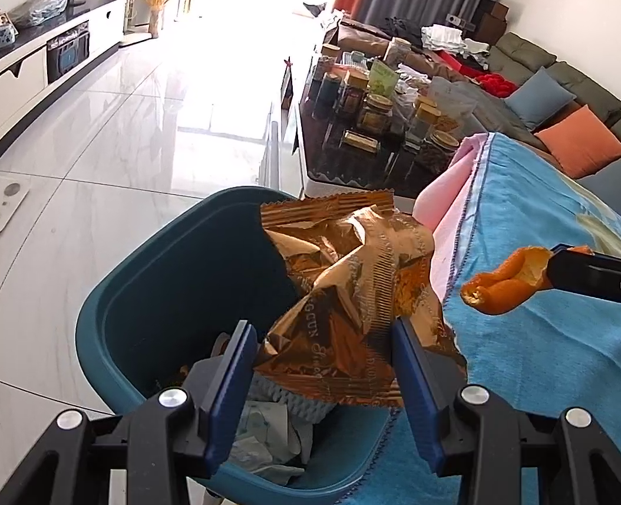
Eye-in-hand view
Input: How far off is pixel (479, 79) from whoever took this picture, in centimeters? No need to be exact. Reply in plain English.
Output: Pixel (479, 79) has a depth from the camera of 211 centimeters.
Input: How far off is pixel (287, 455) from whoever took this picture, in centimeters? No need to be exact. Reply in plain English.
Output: Pixel (287, 455) has a depth from the camera of 27 centimeters.
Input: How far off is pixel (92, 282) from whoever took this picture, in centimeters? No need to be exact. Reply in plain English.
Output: Pixel (92, 282) has a depth from the camera of 88 centimeters.
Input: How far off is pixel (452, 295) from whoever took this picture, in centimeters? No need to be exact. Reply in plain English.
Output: Pixel (452, 295) has a depth from the camera of 19 centimeters.
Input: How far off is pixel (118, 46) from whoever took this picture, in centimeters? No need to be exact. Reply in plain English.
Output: Pixel (118, 46) has a depth from the camera of 203 centimeters.
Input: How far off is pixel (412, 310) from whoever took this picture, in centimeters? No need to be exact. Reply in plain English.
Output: Pixel (412, 310) has a depth from the camera of 13 centimeters.
